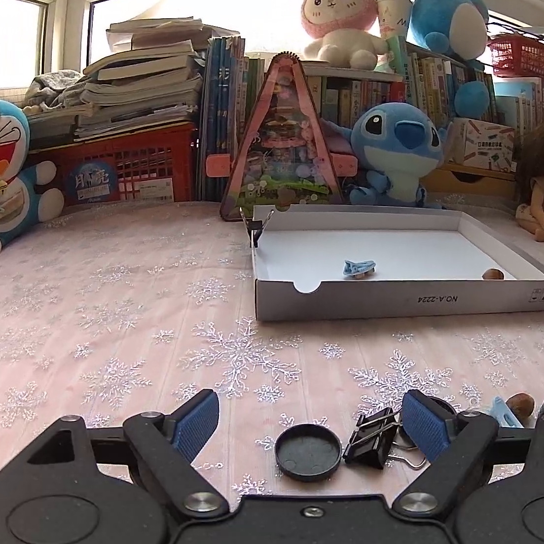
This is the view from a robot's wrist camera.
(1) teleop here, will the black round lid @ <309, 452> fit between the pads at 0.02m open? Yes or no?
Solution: No.
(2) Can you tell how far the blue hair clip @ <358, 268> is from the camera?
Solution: 0.353m.
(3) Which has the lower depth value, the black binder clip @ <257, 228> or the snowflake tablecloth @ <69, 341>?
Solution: The snowflake tablecloth.
